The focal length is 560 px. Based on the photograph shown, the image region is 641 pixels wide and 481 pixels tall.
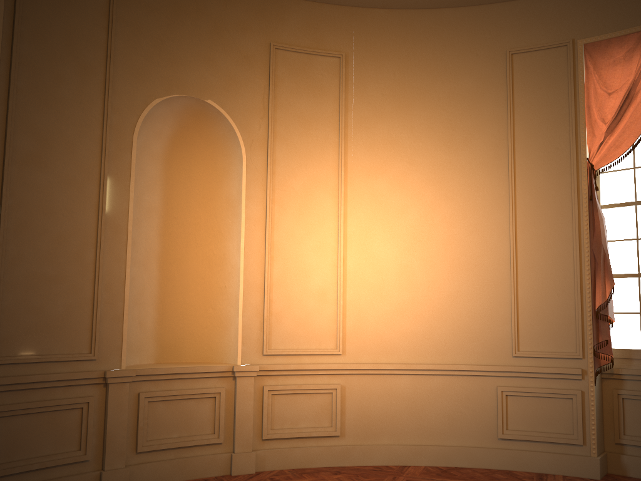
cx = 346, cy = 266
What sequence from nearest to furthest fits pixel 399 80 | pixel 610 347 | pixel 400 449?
pixel 610 347 < pixel 400 449 < pixel 399 80

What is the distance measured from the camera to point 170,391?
4380mm

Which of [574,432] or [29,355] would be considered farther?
[574,432]

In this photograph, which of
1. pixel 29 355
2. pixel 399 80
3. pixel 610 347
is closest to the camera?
pixel 29 355

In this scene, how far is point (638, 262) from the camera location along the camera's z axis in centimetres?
472

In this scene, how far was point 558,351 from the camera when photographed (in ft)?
15.6

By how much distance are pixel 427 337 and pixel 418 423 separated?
0.76 metres

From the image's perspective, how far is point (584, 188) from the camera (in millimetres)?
4789

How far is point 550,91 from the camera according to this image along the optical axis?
4997 millimetres

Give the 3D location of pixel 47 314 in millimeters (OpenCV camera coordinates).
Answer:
(-2065, 332, 3843)

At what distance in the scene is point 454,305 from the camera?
5.04 metres

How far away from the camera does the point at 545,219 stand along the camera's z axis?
4.91 m

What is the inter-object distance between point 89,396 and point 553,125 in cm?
442

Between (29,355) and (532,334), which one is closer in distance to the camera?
(29,355)

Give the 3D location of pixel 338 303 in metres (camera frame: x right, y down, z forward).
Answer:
(-0.06, 0.34, 5.00)

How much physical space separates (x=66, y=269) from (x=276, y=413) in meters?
2.04

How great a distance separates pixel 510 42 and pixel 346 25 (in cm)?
155

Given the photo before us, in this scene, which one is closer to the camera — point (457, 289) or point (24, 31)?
point (24, 31)

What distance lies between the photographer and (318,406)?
4898 millimetres

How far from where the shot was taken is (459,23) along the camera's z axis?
529 cm

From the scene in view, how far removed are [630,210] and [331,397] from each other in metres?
3.07

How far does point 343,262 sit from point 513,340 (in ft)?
5.43

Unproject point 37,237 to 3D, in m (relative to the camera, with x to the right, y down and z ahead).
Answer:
(-2.12, -0.20, 3.82)
